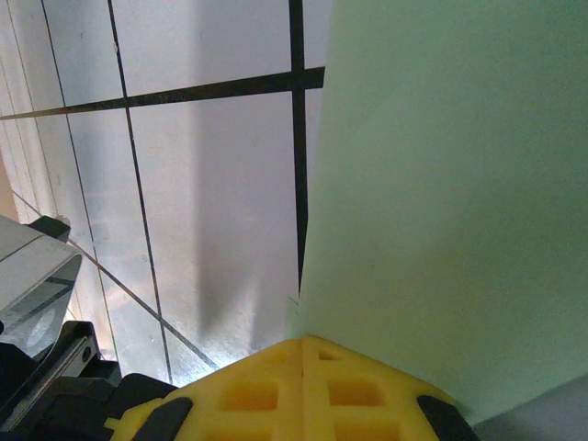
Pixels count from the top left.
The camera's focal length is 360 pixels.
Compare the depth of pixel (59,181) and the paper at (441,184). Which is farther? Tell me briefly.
As for pixel (59,181) and the paper at (441,184), the farther away is pixel (59,181).
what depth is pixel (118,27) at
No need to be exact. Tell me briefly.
In camera coordinates, pixel (118,27) has a depth of 135 millimetres.
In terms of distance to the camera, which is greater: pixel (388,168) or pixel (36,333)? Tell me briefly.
Between pixel (36,333) and pixel (388,168), the one that lies farther from the camera is pixel (36,333).
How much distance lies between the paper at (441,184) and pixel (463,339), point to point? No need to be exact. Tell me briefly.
The paper at (441,184) and pixel (463,339) sit about 27 millimetres from each other.
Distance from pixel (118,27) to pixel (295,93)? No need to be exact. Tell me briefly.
Pixel (295,93) and pixel (118,27) sit about 99 millimetres from each other.
